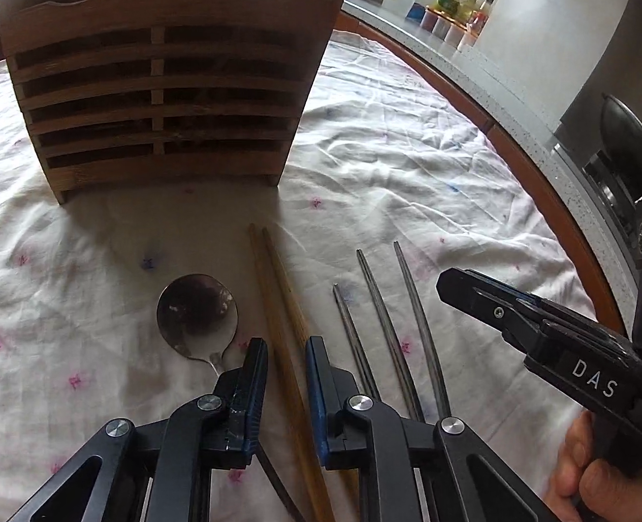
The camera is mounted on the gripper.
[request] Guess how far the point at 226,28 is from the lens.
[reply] Approx. 9.1 centimetres.
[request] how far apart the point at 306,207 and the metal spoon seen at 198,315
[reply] Approx. 9.6 centimetres.
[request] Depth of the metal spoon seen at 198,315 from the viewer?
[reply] Approx. 11.3 centimetres.
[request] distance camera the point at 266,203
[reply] Approx. 17.2 centimetres.
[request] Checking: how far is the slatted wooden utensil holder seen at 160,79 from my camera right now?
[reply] Approx. 10.0 centimetres.
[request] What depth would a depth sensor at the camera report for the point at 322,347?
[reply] Approx. 11.3 centimetres.
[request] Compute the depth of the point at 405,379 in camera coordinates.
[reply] Approx. 14.2 centimetres.
